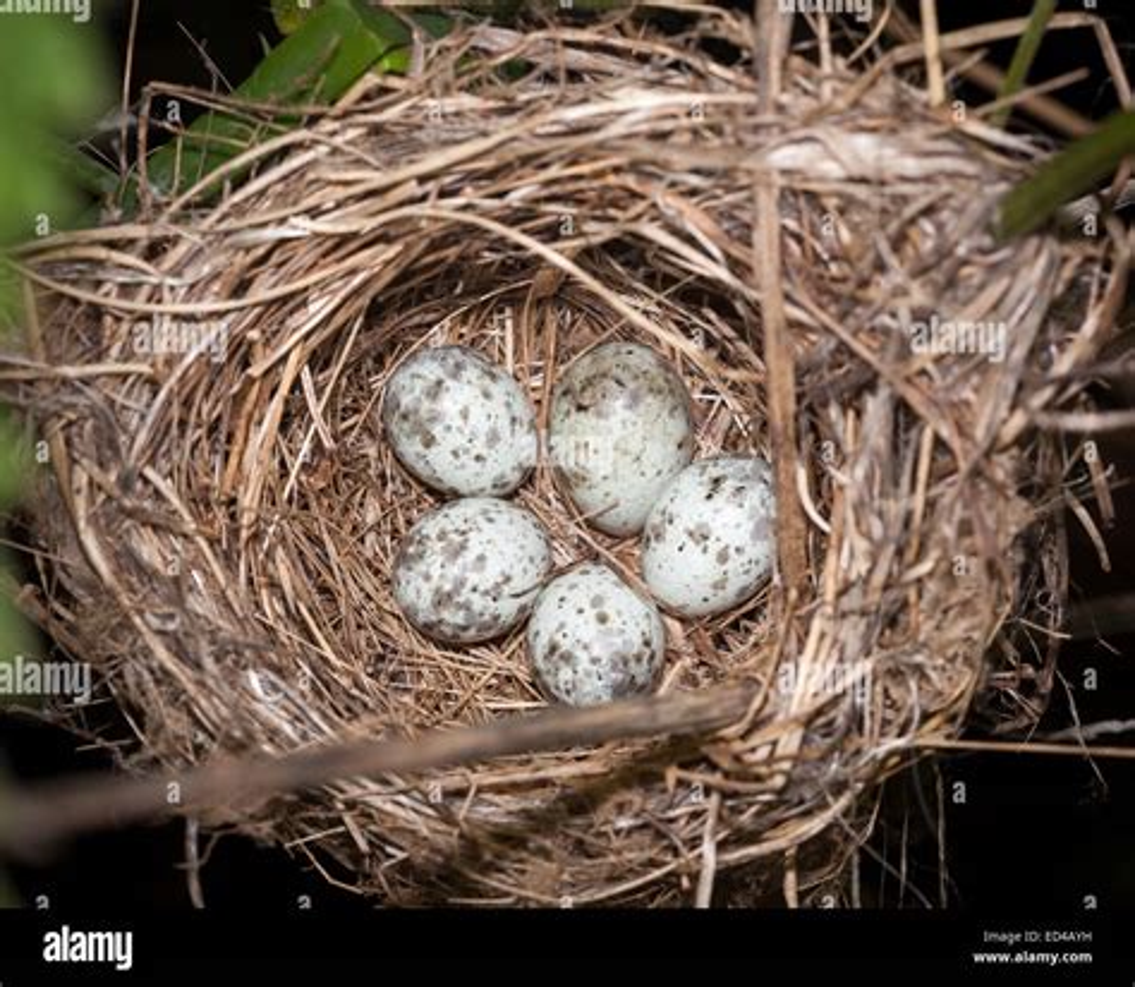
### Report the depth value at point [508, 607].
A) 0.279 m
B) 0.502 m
A)

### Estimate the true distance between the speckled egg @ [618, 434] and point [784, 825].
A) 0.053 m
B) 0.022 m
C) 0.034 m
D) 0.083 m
A)

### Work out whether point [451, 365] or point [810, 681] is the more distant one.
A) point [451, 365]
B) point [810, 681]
A)

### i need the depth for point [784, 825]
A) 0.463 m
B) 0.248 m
B)

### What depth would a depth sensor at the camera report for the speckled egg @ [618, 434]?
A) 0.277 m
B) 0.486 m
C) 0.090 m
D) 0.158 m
A)

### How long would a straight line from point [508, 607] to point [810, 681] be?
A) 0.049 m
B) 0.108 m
A)

